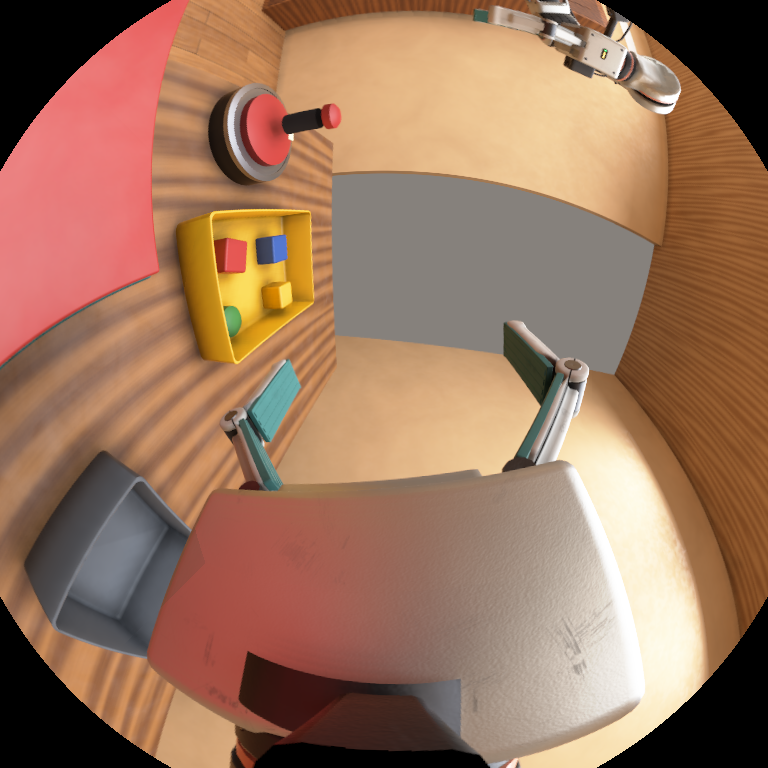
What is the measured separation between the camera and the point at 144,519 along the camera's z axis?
0.665 ft

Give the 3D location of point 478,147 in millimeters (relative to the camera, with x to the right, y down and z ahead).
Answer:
(577, -1445, 1083)

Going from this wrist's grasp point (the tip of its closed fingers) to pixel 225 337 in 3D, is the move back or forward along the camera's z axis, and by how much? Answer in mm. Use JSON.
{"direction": "forward", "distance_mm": 118}

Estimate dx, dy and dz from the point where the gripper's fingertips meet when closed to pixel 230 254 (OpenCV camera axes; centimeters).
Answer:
(-21.9, -16.0, 12.0)

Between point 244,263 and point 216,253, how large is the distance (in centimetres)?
5.0

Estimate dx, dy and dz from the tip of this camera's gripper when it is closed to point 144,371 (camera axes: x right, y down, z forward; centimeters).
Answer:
(-28.8, 0.4, 4.8)

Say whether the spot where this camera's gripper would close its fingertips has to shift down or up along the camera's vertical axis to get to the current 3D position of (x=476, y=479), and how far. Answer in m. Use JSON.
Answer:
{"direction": "down", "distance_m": 0.039}

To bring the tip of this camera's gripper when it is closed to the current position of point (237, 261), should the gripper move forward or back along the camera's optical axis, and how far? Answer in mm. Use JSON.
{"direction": "forward", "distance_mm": 139}

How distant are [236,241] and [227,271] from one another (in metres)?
0.047

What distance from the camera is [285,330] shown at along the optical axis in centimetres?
56.7

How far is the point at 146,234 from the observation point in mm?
92

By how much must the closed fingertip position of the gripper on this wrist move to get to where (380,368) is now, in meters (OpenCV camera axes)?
(-0.030, -0.080, 1.514)

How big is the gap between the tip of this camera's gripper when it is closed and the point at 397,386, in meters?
1.355

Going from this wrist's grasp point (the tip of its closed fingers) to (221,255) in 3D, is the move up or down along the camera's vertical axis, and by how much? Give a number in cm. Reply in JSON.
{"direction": "up", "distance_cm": 15.7}

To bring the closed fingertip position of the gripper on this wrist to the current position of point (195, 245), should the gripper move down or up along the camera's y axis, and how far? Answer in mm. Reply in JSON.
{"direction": "up", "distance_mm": 143}

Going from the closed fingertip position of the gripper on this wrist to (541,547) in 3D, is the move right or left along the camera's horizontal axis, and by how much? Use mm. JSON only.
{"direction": "right", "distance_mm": 20}

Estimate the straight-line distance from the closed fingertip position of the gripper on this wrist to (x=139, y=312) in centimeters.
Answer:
29.0

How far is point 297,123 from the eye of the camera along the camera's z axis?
0.236 metres

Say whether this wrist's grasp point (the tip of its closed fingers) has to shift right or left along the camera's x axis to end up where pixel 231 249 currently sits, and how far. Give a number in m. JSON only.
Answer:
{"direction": "left", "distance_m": 0.218}

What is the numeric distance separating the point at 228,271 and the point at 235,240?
4.7 centimetres
